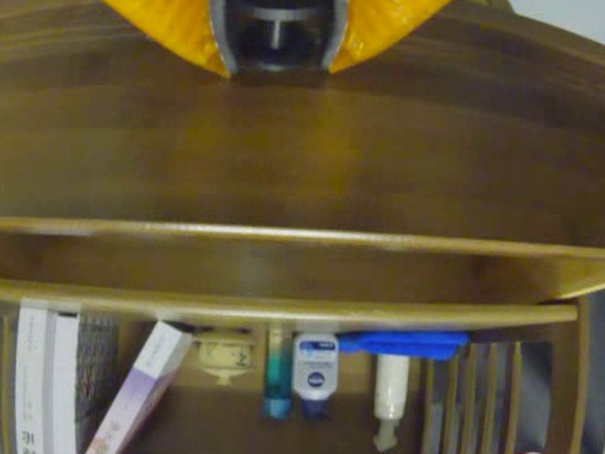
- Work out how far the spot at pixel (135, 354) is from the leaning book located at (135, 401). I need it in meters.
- 0.196 meters
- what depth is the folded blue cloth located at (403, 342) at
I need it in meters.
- 0.483 meters
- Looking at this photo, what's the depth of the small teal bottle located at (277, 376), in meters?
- 0.566 meters
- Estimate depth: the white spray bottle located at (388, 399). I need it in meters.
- 0.553 meters
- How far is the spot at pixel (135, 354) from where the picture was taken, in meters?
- 0.585 meters
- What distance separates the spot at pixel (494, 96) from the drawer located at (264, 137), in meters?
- 0.096 meters
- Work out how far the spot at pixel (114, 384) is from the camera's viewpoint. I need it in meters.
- 0.542 meters
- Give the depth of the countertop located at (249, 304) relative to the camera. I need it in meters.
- 0.272 meters
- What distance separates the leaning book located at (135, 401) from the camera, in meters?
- 0.402 meters
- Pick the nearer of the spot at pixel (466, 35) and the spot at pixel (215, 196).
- the spot at pixel (215, 196)
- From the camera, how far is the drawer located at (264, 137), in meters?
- 0.140 meters
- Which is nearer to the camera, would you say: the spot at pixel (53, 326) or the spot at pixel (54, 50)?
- the spot at pixel (54, 50)
